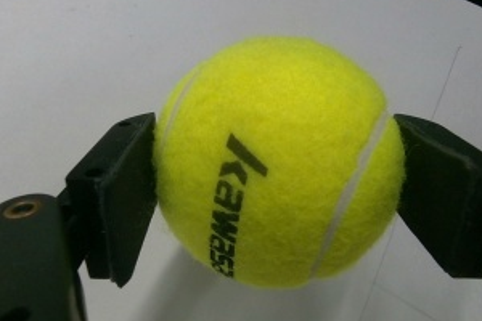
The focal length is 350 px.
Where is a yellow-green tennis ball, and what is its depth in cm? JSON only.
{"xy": [280, 151], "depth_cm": 7.5}
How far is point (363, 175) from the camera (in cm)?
7.9
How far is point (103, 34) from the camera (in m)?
0.198
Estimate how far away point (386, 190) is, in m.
0.084
